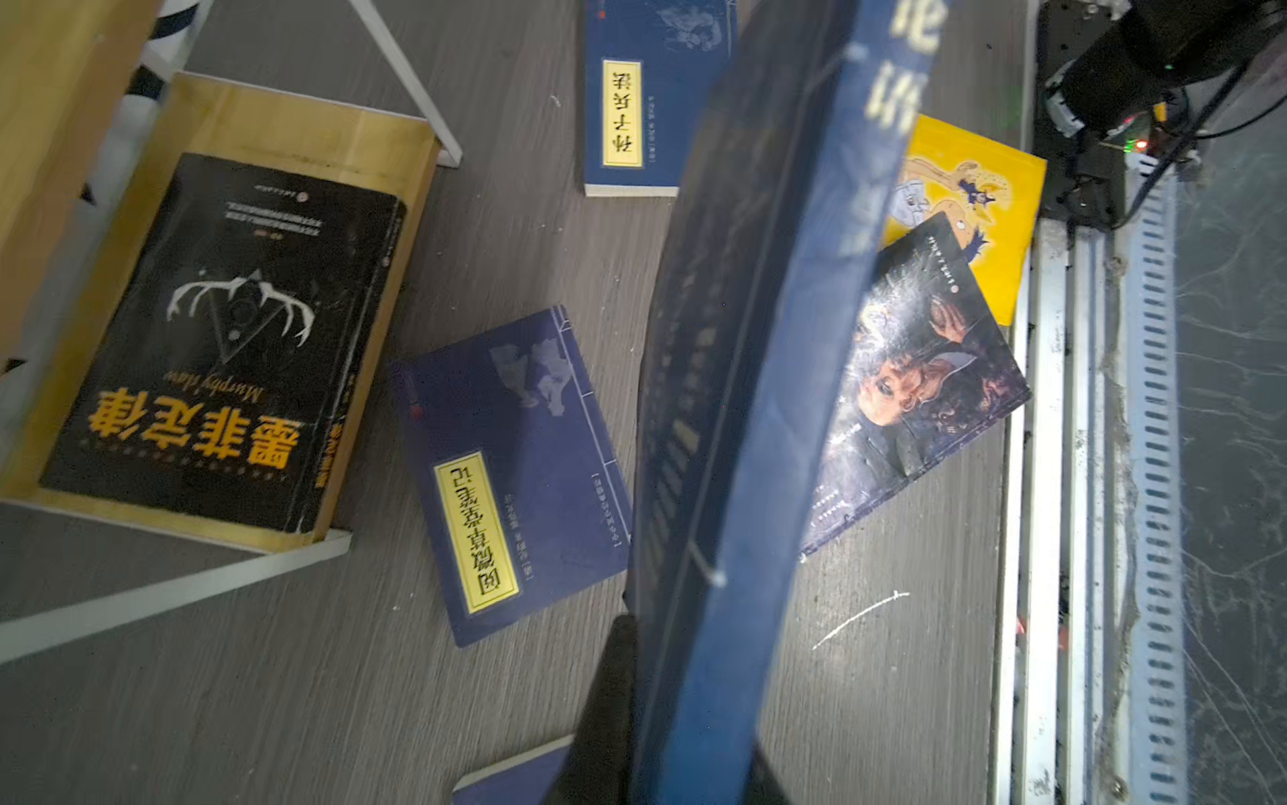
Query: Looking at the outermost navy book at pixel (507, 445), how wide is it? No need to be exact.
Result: That'd be about 13cm.
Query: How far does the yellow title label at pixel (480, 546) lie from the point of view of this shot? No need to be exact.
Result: It's roughly 29cm from the lens.
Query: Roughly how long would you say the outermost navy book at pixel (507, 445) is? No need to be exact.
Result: Estimated 18cm.
